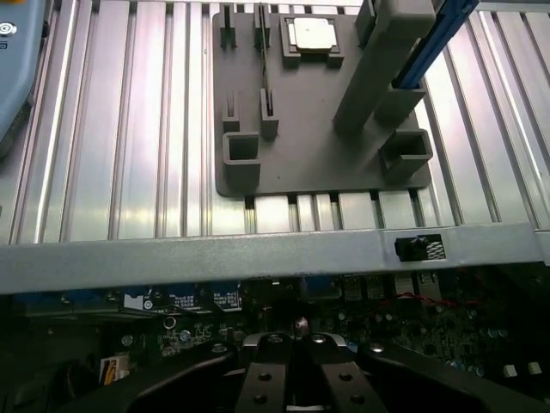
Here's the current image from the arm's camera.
Distance of point (221, 193) from the lens?
[A] 814 millimetres
[B] 500 millimetres
[C] 307 millimetres
[C] 307 millimetres
depth check: point (216, 253) vs point (57, 328), which is farther
[A] point (57, 328)
[B] point (216, 253)
[A] point (57, 328)
Do you think point (180, 255) or point (458, 355) is closer to the camera?
[A] point (458, 355)
[B] point (180, 255)
[B] point (180, 255)
I'd like the distance from the camera to point (247, 317).
[A] 460 millimetres
[B] 259 millimetres
[C] 145 millimetres
[D] 82 millimetres
[B] 259 millimetres
